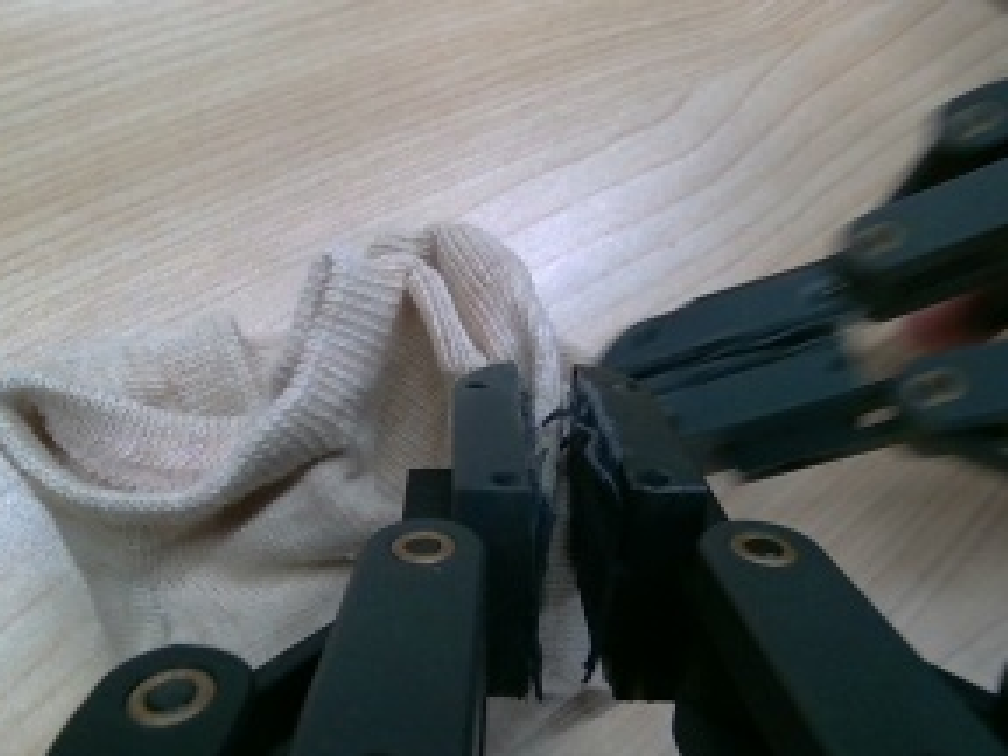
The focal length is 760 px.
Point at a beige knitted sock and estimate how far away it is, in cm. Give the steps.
Pixel: (215, 449)
Edge pixels: (69, 545), (559, 358)
Span in the image = sqrt((559 - 69)^2 + (545 - 358)^2) = 524 px
Physical span ≈ 6.7 cm
Distance from the camera = focal length * physical span / span in the image = 760 * 6.7 / 524 = 9.7 cm
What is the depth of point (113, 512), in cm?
8.7
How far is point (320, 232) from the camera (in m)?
0.148
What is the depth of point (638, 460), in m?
0.082
